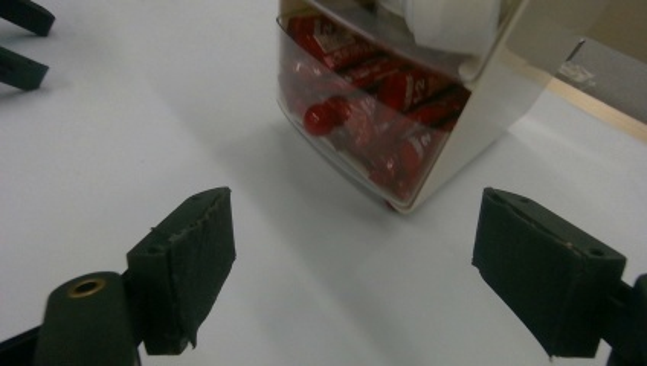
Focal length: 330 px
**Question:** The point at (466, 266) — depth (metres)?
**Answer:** Approx. 0.198 m.

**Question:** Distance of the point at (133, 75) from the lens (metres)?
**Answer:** Approx. 0.269 m.

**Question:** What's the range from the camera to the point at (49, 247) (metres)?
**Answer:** Approx. 0.175 m.

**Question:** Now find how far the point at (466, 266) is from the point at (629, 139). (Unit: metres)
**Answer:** Approx. 0.229 m.

